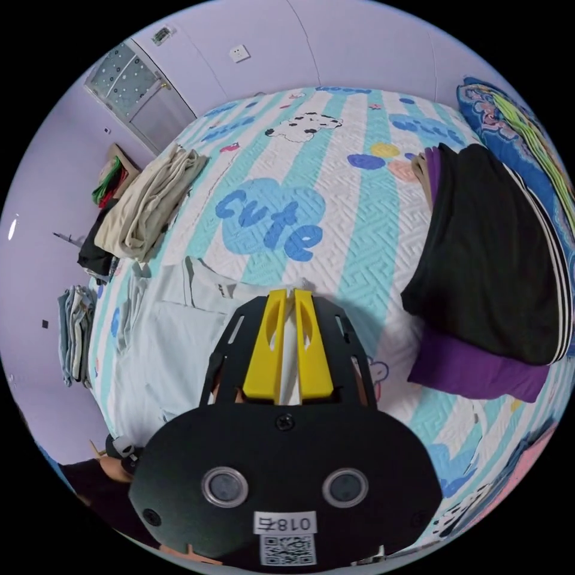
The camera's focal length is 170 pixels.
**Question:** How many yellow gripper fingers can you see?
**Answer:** There are two yellow gripper fingers.

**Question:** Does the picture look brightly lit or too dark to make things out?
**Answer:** The room is well lit, and things are easy to make out.

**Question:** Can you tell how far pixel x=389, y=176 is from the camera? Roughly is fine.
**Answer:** 0.22 m

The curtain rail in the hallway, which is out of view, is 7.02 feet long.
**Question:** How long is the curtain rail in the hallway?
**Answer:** The curtain rail in the hallway is 7.02 feet long.

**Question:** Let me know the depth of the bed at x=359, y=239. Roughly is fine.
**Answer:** 0.21 m

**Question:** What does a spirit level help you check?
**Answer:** Whether a surface is level or plumb

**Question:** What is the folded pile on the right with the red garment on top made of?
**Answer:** The garment on top of the pile on the right is black, not red, and the pile looks like folded clothing.

